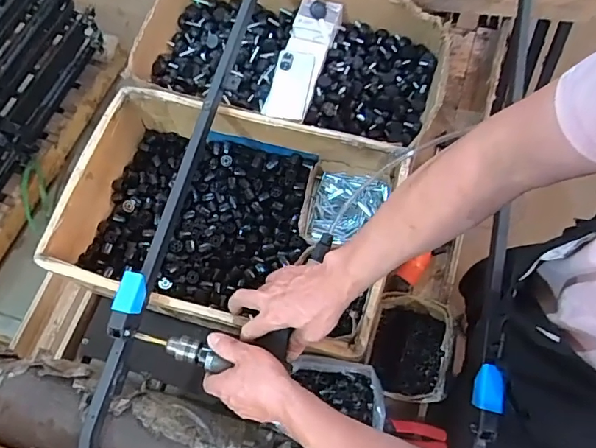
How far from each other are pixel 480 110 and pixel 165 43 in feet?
2.248

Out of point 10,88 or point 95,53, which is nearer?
point 10,88

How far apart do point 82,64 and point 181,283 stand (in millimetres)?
1315

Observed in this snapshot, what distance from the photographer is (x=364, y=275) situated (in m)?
0.568

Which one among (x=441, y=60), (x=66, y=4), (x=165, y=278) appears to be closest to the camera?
(x=165, y=278)

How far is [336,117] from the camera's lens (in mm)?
939

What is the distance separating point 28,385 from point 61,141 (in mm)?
1300

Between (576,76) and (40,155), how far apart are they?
170.3cm

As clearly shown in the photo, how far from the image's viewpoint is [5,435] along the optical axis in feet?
2.090

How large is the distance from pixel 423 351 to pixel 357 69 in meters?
0.559

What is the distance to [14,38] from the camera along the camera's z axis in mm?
1792

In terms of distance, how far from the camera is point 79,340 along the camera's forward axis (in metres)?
0.865

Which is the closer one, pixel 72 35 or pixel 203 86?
pixel 203 86

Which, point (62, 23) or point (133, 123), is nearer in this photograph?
point (133, 123)

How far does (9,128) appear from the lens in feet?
4.992

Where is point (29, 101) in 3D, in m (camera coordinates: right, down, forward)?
(-0.910, -0.415, 1.636)

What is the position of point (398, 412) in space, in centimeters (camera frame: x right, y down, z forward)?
(16.9, 31.6, 81.3)

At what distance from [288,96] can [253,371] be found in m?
0.559

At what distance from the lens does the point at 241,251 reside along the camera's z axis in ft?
2.793

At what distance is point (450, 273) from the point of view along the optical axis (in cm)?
88.5

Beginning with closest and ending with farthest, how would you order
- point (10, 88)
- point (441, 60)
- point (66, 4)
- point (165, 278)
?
point (165, 278) → point (441, 60) → point (10, 88) → point (66, 4)

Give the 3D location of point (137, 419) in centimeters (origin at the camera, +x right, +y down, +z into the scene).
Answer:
(-20.7, 25.3, 62.6)

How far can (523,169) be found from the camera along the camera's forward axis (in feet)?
1.486
